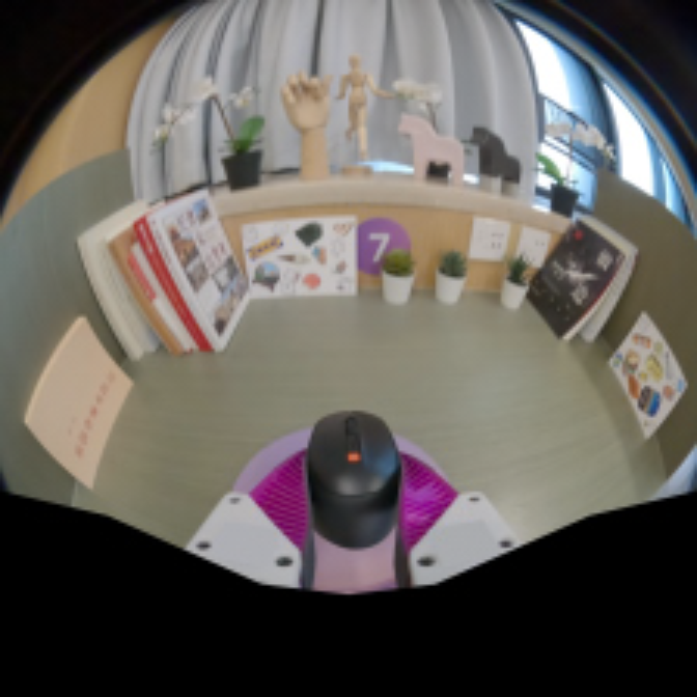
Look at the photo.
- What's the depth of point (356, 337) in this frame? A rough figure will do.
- 0.43 metres
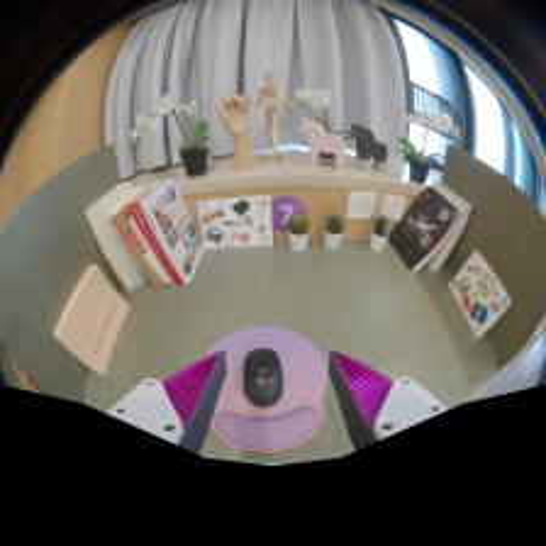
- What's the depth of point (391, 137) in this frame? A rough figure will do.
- 0.72 metres
